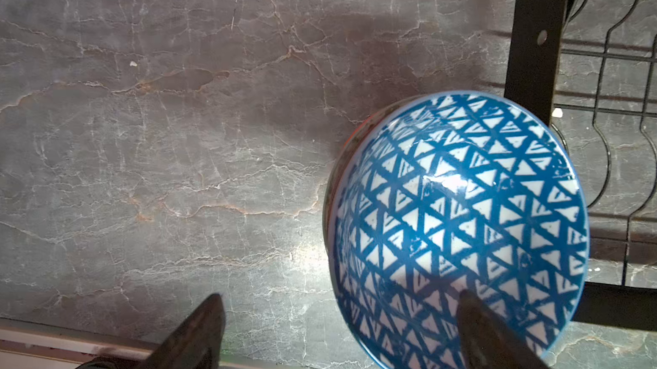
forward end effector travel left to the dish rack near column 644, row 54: 6.5 in.
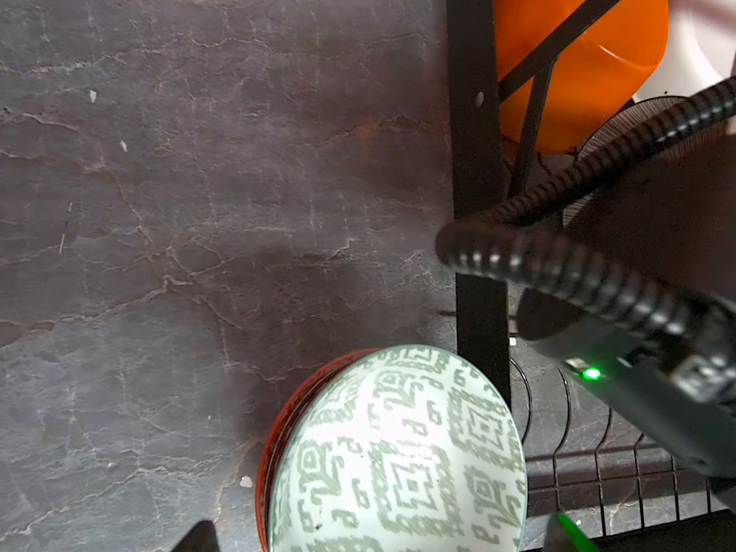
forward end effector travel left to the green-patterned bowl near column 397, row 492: 3.8 in.
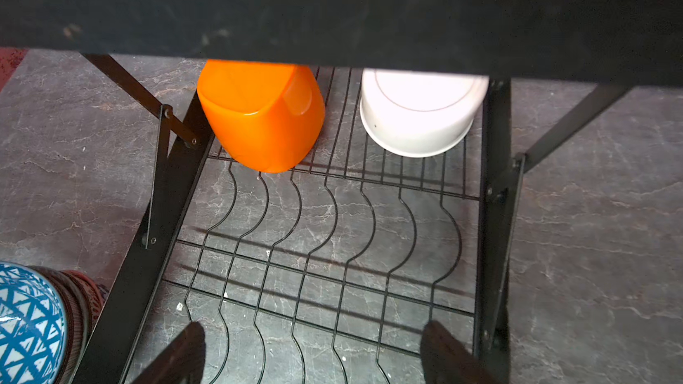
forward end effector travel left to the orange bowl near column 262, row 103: 6.4 in.
